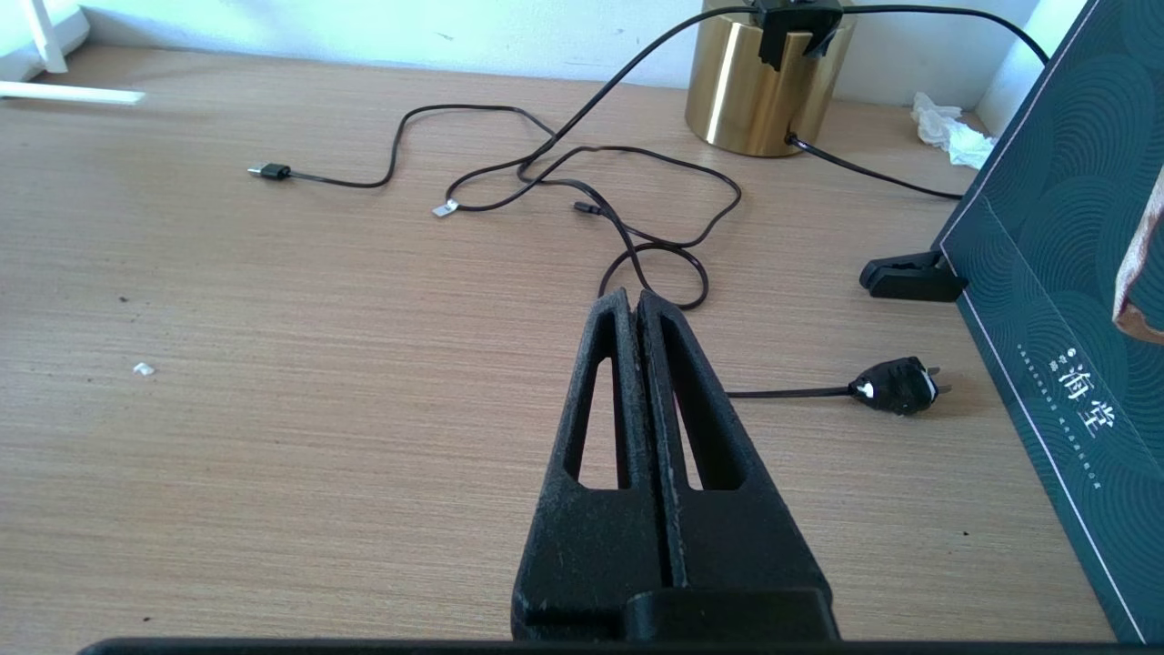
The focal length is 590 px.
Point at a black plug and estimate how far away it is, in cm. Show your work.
Position in the image: (895, 387)
Endpoints: (859, 400), (931, 377)
Size in the image = sqrt((931 - 859)**2 + (400 - 377)**2) = 76 px
True size ~ 4.1 cm
Distance = focal length * true size / size in the image = 590 * 4.1 / 76 = 31.8 cm
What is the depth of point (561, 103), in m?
0.534
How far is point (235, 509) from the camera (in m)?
0.272
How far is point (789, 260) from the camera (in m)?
0.407
